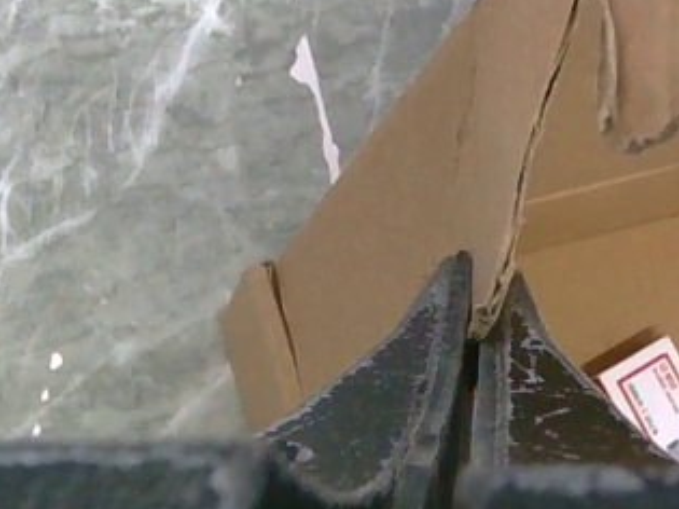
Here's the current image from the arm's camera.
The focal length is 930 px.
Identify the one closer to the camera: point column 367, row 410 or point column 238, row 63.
Point column 367, row 410.
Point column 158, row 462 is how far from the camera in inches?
About 1.5 inches.
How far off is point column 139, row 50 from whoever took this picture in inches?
About 13.5 inches.
